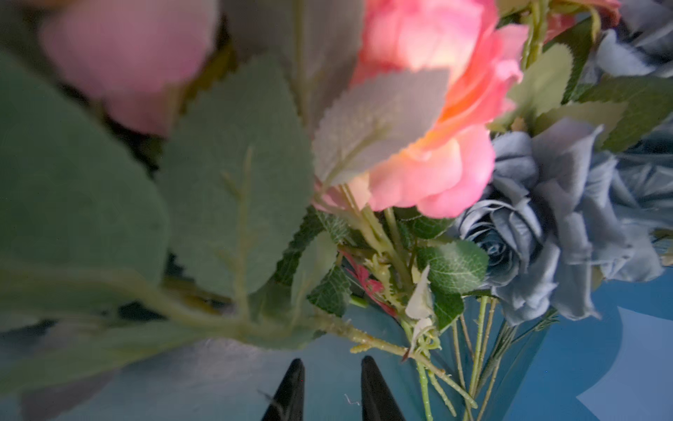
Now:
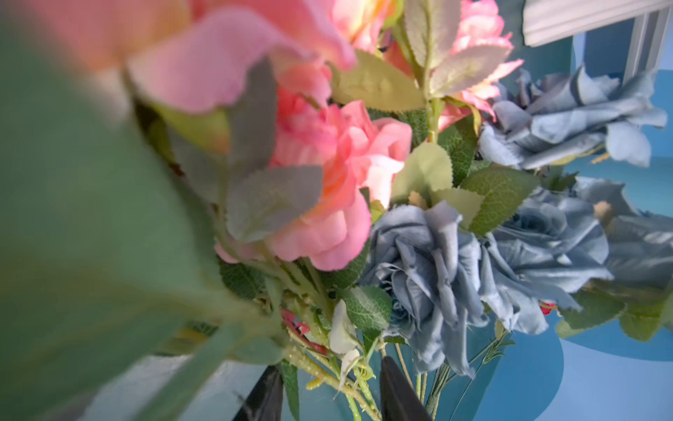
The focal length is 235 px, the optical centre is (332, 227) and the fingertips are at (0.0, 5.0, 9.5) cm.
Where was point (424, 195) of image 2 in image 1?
[528, 122]
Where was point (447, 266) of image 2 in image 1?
[571, 193]
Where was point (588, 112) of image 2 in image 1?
out of view
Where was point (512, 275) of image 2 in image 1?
[637, 207]
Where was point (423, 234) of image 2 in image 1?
[527, 166]
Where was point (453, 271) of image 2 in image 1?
[577, 199]
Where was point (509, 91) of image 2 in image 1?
out of view
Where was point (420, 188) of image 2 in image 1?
[524, 113]
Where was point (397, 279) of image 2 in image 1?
[498, 218]
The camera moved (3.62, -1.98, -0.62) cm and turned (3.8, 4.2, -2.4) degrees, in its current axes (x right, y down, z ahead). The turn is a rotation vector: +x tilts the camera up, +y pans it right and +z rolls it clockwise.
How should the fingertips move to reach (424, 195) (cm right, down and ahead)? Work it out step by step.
Match in image 1: (528, 122)
Lens distortion: small
With the camera's turn undone = (528, 122) rotated by (-3.8, -4.2, 2.4) degrees = (500, 153)
Parallax in x = 500 - 424 = 76 px
Pixels from centre = 500 - 332 = 168 px
Depth = (focal length * move right - pixels from centre * move ahead) / parallax = (235 * 3.62 - 168 * (-0.62)) / 76 = (850.7 - (-104.16)) / 76 = 954.86 / 76 = 12.6 cm
Right of the camera = (x - centre x) * depth / focal length = (424 - 332) * 12.6 / 235 = 4.9 cm
Down from the camera = (y - centre y) * depth / focal length = (195 - 227) * 12.6 / 235 = -1.7 cm
From the fingertips = (right, down, depth) - fingertips = (4.9, -1.7, 12.6) - (0.0, 5.0, 9.5) = (4.9, -6.7, 3.1) cm
Between the fingers? no
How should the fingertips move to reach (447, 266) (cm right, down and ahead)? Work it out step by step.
Match in image 1: (571, 193)
Lens distortion: small
With the camera's turn undone = (571, 193) rotated by (-3.8, -4.2, 2.4) degrees = (538, 219)
Parallax in x = 538 - 447 = 91 px
Pixels from centre = 538 - 332 = 206 px
Depth = (focal length * move right - pixels from centre * move ahead) / parallax = (235 * 3.62 - 206 * (-0.62)) / 91 = (850.7 - (-127.72)) / 91 = 978.42 / 91 = 10.8 cm
Right of the camera = (x - centre x) * depth / focal length = (447 - 332) * 10.8 / 235 = 5.3 cm
Down from the camera = (y - centre y) * depth / focal length = (266 - 227) * 10.8 / 235 = 1.8 cm
From the fingertips = (right, down, depth) - fingertips = (5.3, 1.8, 10.8) - (0.0, 5.0, 9.5) = (5.3, -3.2, 1.3) cm
Between the fingers? no
